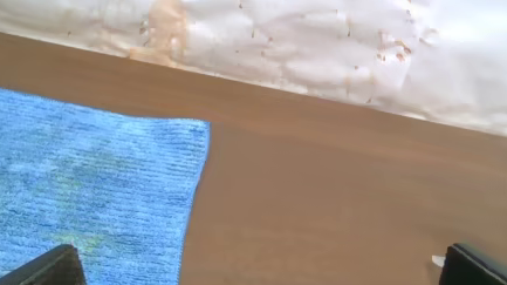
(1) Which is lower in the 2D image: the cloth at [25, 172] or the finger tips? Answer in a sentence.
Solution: The finger tips are lower in the 2D image.
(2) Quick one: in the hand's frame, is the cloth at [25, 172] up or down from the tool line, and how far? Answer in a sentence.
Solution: For the arm to point straight at the cloth at [25, 172], its up/down shift in the gripper's own frame is 112 mm down.
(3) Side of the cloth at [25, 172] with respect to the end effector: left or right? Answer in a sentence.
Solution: Compared with the jaws, the cloth at [25, 172] is off to the left.
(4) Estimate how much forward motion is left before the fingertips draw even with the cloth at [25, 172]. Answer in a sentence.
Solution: Counting only the direction the gripper points, the cloth at [25, 172] is ahead of the jaw tips by 199 mm.
